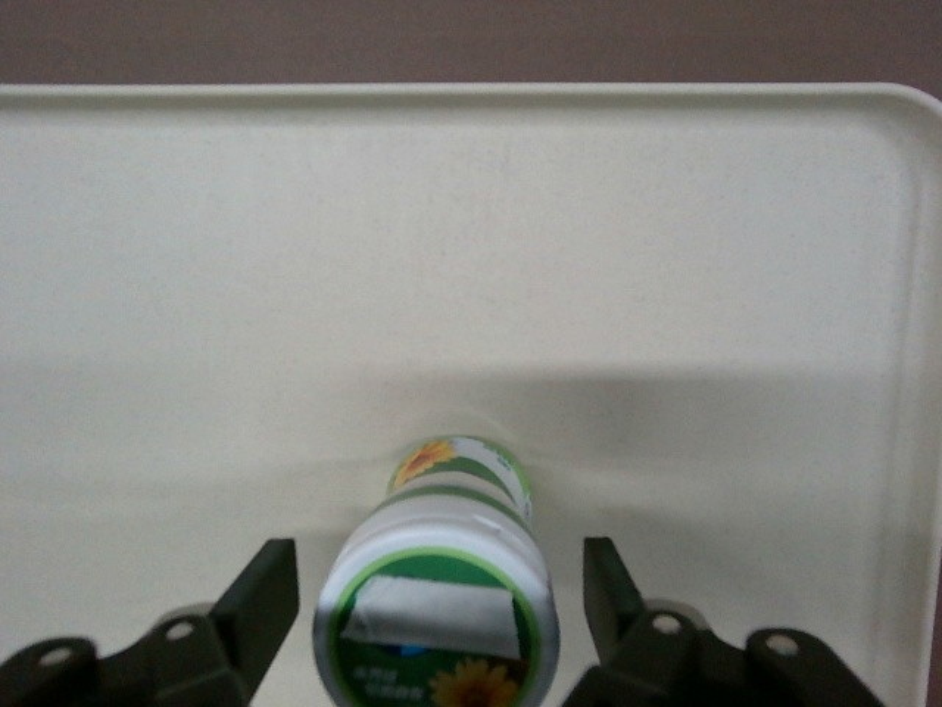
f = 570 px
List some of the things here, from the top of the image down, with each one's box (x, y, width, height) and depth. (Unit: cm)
white plastic tray: [0, 85, 942, 621], 19.6 cm
white green bottle: [314, 436, 245, 271], 12.0 cm

